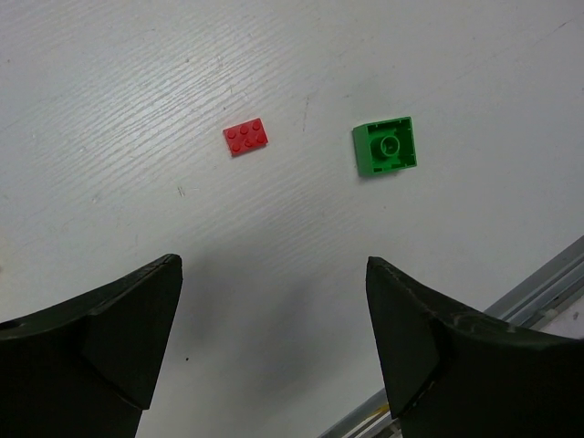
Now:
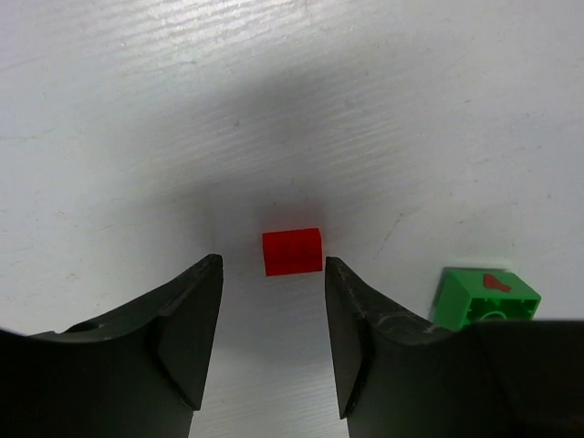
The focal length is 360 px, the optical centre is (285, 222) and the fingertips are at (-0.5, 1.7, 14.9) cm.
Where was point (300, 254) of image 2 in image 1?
[251, 137]
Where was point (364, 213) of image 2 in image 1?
[285, 103]
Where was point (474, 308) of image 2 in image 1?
[374, 144]
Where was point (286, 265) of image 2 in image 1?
[244, 147]
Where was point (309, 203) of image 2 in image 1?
[247, 103]
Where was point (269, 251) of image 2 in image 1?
[230, 141]
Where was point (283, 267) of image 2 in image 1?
[242, 149]
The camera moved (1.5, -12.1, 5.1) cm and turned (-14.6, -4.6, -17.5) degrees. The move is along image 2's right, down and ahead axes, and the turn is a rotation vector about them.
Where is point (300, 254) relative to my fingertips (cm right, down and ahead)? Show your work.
Match in image 1: (251, 137)
Lens distortion: small
Corrected for the turn = (251, 137) rotated by (14.6, 4.6, 17.5) degrees = (322, 31)
Shift in y = 31 - 254 = -223 px
Pixels from centre = 31 - 222 = -191 px
Depth = (focal length × move down - pixels from centre × move ahead) / shift = (360 × (-12.1) - (-191) × 5.1) / (-223) = (-4356 - (-974.1)) / (-223) = -3381.9 / (-223) = 15.2 cm
Right of the camera = (x - centre x) × depth / focal length = (300 - 285) × 15.2 / 360 = 0.6 cm
Down from the camera = (y - centre y) × depth / focal length = (254 - 222) × 15.2 / 360 = 1.4 cm
Offset = (right, down, depth) - fingertips = (0.6, 1.4, 15.2) - (-0.5, 1.7, 14.9) = (1.1, -0.3, 0.3) cm
Between the fingers? yes
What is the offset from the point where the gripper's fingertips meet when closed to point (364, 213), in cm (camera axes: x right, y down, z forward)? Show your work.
Match in image 1: (285, 103)
Lens distortion: small
Corrected for the turn = (285, 103) rotated by (14.6, 4.6, 17.5) degrees = (372, 1)
Shift in y = 1 - 213 = -212 px
Pixels from centre = 1 - 222 = -221 px
Depth = (focal length × move down - pixels from centre × move ahead) / shift = (360 × (-12.1) - (-221) × 5.1) / (-212) = (-4356 - (-1127.1)) / (-212) = -3228.9 / (-212) = 15.2 cm
Right of the camera = (x - centre x) × depth / focal length = (364 - 285) × 15.2 / 360 = 3.3 cm
Down from the camera = (y - centre y) × depth / focal length = (213 - 222) × 15.2 / 360 = -0.4 cm
Offset = (right, down, depth) - fingertips = (3.3, -0.4, 15.2) - (-0.5, 1.7, 14.9) = (3.8, -2.1, 0.3) cm
Between the fingers? no
